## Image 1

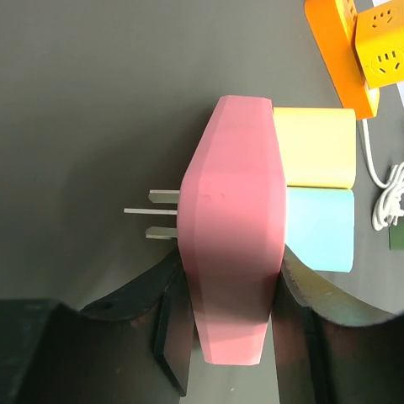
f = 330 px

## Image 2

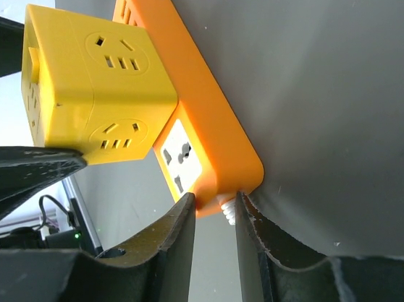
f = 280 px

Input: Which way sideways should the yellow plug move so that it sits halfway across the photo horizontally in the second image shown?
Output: right
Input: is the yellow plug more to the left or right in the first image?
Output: right
